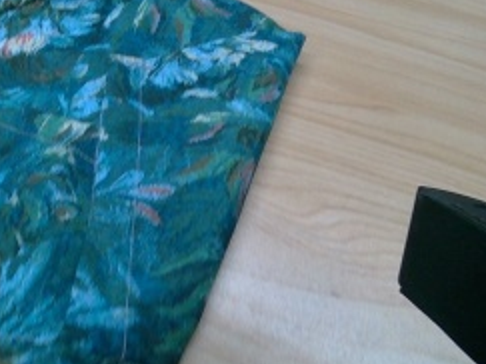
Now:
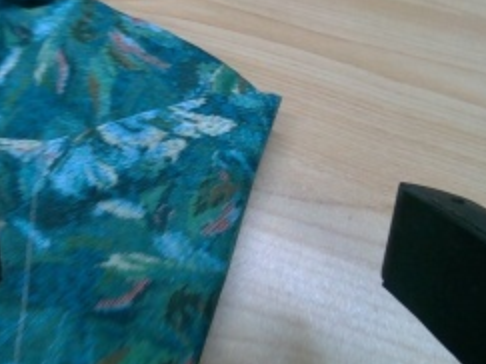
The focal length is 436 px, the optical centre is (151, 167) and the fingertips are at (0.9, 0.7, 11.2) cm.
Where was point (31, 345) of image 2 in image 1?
[147, 161]
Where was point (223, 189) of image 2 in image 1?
[270, 78]
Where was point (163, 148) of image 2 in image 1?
[230, 59]
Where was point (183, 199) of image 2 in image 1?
[244, 83]
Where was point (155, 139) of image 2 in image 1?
[223, 54]
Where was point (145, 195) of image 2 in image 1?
[217, 84]
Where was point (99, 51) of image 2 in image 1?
[183, 4]
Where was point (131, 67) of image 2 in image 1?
[205, 14]
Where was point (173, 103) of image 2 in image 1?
[235, 34]
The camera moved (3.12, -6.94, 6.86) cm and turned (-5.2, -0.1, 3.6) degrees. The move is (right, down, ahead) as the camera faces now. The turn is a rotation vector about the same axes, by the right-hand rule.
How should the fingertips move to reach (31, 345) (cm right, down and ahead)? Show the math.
Match in image 1: (147, 161)
Lens distortion: small
With the camera's turn undone = (147, 161) rotated by (5.2, 0.1, -3.6) degrees = (146, 122)
Parallax in y = 122 - 345 = -223 px
Pixels from centre = 122 - 167 = -45 px
Depth = (focal length * move down - pixels from centre * move ahead) / parallax = (436 * (-6.94) - (-45) * 6.86) / (-223) = (-3025.84 - (-308.7)) / (-223) = -2717.14 / (-223) = 12.2 cm
Right of the camera = (x - centre x) * depth / focal length = (31 - 151) * 12.2 / 436 = -3.4 cm
Down from the camera = (y - centre y) * depth / focal length = (345 - 167) * 12.2 / 436 = 5.0 cm
From the fingertips = (right, down, depth) - fingertips = (-3.4, 5.0, 12.2) - (0.9, 0.7, 11.2) = (-4.3, 4.3, 1.0) cm
If I closed now, would that point be between the fingertips? no
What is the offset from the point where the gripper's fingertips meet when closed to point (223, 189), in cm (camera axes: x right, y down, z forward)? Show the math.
Match in image 1: (270, 78)
Lens distortion: small
With the camera's turn undone = (270, 78) rotated by (5.2, 0.1, -3.6) degrees = (266, 28)
Parallax in y = 28 - 189 = -161 px
Pixels from centre = 28 - 167 = -139 px
Depth = (focal length * move down - pixels from centre * move ahead) / parallax = (436 * (-6.94) - (-139) * 6.86) / (-161) = (-3025.84 - (-953.54)) / (-161) = -2072.3 / (-161) = 12.9 cm
Right of the camera = (x - centre x) * depth / focal length = (223 - 151) * 12.9 / 436 = 2.1 cm
Down from the camera = (y - centre y) * depth / focal length = (189 - 167) * 12.9 / 436 = 0.7 cm
From the fingertips = (right, down, depth) - fingertips = (2.1, 0.7, 12.9) - (0.9, 0.7, 11.2) = (1.2, 0.0, 1.7) cm
If I closed now, would that point be between the fingertips? no
